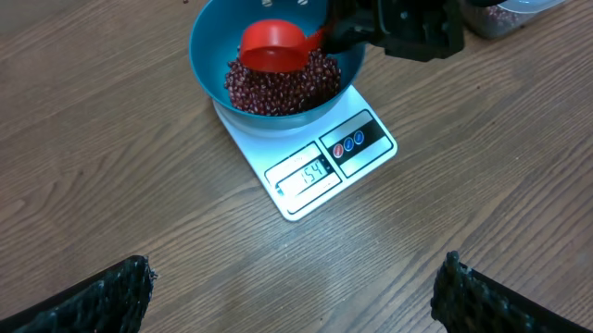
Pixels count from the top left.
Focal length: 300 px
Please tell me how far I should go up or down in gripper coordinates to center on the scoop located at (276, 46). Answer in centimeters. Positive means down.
-5.2
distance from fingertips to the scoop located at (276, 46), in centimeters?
20.7
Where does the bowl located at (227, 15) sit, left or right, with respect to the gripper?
left
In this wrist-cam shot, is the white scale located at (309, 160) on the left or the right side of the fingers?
right
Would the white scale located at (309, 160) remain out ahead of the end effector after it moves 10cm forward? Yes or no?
Yes
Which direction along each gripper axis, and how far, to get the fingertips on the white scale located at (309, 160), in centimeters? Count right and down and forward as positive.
(1.4, 6.8, 23.2)
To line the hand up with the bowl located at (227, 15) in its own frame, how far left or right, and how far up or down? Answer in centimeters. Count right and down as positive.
(-7.3, -7.7)
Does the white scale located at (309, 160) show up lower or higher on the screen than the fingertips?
Higher
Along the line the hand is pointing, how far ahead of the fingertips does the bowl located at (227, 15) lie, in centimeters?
28.0
